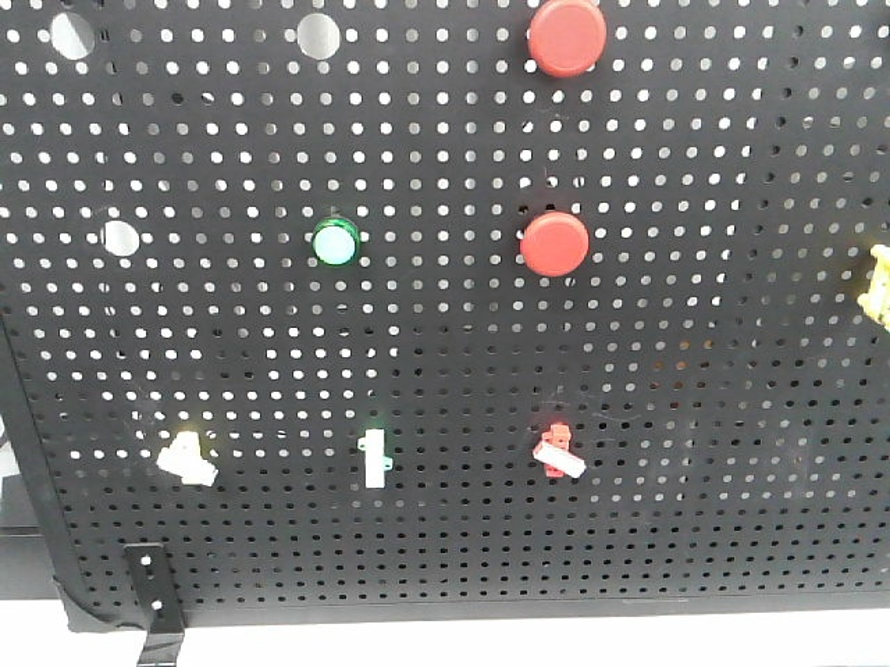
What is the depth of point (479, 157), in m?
0.389
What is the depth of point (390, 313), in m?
0.430
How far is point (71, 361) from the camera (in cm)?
44.3
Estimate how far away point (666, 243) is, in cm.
41.7
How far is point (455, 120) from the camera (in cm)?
38.0
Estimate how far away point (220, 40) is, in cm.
35.9
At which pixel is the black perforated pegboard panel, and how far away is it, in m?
(305, 300), 0.422 m
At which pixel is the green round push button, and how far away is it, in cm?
(335, 241), 39.4 cm
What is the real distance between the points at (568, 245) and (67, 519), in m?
0.409
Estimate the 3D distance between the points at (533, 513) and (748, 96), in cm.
31.2
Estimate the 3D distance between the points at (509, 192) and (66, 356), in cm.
30.0
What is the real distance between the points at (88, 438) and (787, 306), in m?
0.475
